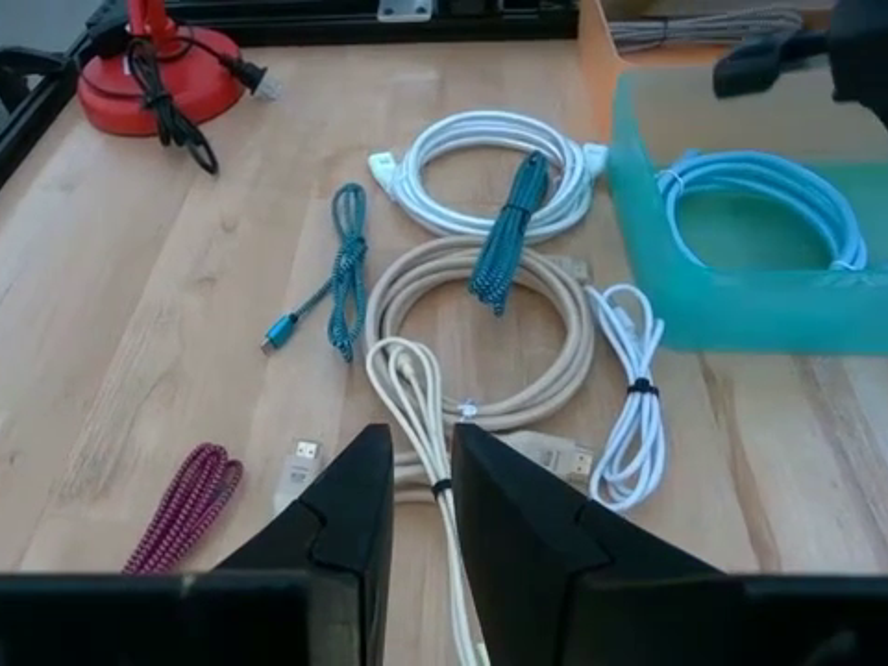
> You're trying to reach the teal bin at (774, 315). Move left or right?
For the teal bin at (774, 315), it's right.
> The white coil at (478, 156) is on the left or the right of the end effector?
Easy: right.
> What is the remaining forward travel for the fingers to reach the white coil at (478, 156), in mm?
367 millimeters more.
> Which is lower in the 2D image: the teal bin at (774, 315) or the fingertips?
In the 2D image, the fingertips appear lower than the teal bin at (774, 315).
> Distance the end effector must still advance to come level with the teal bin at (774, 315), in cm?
18.1 centimeters.
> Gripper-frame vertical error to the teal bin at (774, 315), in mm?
You'd move 33 millimeters down.
